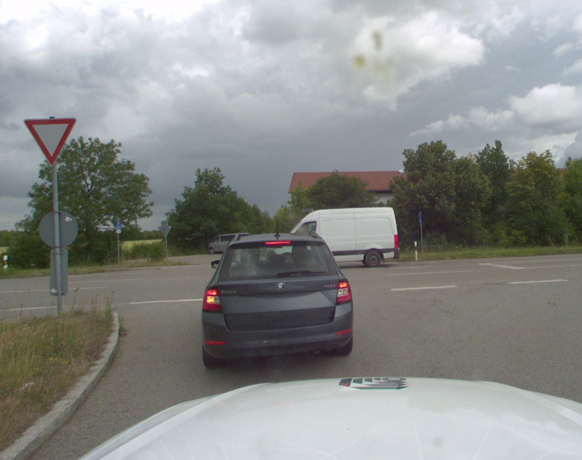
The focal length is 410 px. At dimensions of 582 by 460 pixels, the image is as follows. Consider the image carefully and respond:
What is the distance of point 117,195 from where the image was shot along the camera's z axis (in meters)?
29.7

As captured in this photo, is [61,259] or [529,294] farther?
[61,259]

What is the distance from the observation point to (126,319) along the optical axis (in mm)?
8027

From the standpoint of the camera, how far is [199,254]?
45800 millimetres

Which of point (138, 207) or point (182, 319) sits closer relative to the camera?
point (182, 319)

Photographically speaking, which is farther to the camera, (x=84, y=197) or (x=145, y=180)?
(x=145, y=180)

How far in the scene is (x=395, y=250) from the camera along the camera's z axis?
1750 cm

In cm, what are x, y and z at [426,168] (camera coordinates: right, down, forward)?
(1004, -443, 2880)

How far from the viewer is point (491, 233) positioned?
31.9 metres

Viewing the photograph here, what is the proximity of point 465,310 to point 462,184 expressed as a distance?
22915mm

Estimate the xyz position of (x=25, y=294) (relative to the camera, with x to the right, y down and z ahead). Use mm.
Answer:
(-7560, 1844, 13818)

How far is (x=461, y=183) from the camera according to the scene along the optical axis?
27.3 m

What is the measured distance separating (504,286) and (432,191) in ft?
64.0

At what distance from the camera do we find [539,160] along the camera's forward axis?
28.9m

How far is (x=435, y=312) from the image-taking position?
22.5 ft

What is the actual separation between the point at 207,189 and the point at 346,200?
55.0 feet

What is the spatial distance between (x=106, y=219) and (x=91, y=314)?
23.2 m

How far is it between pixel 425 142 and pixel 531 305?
2539 centimetres

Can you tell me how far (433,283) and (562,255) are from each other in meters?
13.5

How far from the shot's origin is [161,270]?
24.2 meters

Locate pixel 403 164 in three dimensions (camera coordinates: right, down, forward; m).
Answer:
(9.17, -5.18, 31.85)

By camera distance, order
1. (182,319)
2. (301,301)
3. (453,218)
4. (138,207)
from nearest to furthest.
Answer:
(301,301)
(182,319)
(453,218)
(138,207)

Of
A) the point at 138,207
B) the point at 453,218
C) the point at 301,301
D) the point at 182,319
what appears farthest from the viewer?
the point at 138,207
